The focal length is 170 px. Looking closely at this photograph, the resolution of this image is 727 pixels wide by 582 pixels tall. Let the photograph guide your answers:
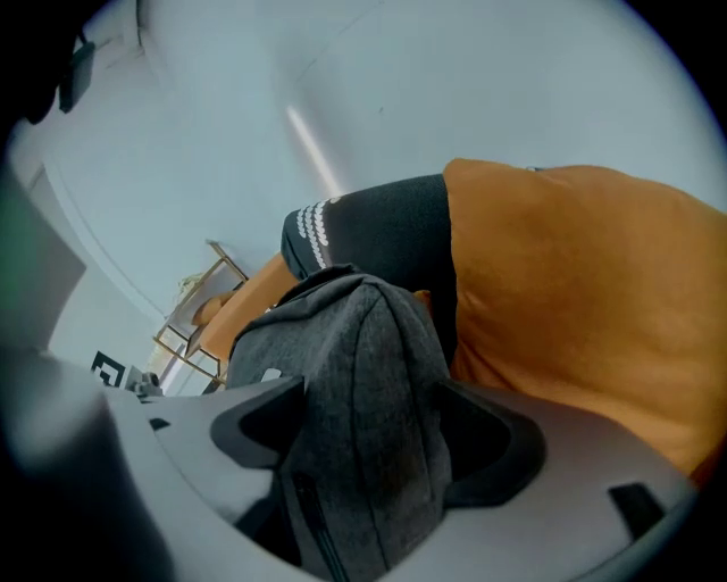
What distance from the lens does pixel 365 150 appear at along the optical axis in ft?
0.85

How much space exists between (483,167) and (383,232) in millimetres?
211

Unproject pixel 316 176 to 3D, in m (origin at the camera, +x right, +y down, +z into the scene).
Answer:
(-0.129, -0.301, 0.387)

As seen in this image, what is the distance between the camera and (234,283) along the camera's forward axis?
0.96m

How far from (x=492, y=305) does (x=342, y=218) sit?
1.146 ft

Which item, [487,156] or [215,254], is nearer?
[487,156]

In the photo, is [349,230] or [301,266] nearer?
[349,230]

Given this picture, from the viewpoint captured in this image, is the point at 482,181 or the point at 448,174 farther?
the point at 448,174

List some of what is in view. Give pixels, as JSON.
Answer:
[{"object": "orange sofa", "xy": [568, 285]}]

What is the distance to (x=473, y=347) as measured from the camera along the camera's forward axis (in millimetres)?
168

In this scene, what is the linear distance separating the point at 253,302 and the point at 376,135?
709 mm

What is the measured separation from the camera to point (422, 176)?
230 millimetres

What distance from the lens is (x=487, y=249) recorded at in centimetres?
12.2

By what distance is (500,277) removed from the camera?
0.388ft

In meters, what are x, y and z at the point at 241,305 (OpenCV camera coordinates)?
(-0.509, 0.051, 0.611)

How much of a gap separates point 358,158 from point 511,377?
0.41m

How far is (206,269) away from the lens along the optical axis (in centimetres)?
86.1

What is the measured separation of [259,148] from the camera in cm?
40.8
